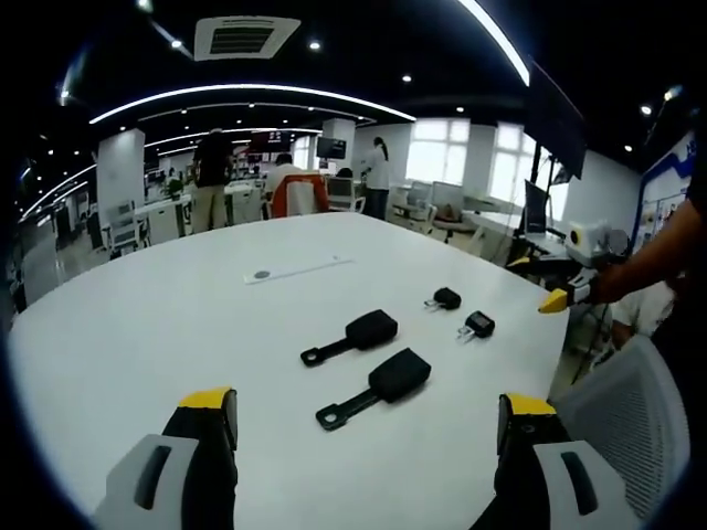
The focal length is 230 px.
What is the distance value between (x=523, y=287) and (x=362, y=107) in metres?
6.332

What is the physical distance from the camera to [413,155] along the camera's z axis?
5.198m

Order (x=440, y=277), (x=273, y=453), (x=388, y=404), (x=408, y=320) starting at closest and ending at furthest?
1. (x=273, y=453)
2. (x=388, y=404)
3. (x=408, y=320)
4. (x=440, y=277)

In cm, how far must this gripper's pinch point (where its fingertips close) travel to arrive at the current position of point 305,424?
16.4

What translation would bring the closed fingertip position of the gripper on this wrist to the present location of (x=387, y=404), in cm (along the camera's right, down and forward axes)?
(2.6, 8.9, 14.9)

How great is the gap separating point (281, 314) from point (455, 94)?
5.336 meters

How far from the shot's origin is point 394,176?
5.811 meters

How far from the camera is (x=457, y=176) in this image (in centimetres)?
457.4

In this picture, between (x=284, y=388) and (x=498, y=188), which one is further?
(x=498, y=188)

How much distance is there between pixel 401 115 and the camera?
4.767 m

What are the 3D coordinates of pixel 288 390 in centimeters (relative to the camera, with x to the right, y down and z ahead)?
(-9.5, 13.3, 26.8)

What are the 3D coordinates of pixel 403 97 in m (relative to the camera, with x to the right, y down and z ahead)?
(0.943, -4.415, 4.150)

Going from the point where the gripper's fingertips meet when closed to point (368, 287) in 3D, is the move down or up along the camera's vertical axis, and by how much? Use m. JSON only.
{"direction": "up", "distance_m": 0.054}

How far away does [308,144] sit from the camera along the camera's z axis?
19.578ft

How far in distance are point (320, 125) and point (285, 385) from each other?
772.4cm

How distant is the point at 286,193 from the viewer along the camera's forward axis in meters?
2.337

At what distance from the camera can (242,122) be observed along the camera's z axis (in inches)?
186.10

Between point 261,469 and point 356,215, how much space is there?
1.305 meters

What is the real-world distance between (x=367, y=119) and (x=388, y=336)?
7.172 metres

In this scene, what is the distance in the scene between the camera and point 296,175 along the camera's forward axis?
2.325m

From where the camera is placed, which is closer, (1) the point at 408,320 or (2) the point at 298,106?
(1) the point at 408,320

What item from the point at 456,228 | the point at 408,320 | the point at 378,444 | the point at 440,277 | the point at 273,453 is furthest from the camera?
the point at 456,228

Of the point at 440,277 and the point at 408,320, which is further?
the point at 440,277

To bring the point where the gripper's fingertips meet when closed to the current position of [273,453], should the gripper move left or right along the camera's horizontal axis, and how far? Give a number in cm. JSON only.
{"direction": "left", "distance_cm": 9.8}

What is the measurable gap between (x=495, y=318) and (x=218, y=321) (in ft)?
1.843

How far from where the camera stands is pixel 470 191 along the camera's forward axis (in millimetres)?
4466

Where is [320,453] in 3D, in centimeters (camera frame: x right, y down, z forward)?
(-4.4, 17.5, 19.7)
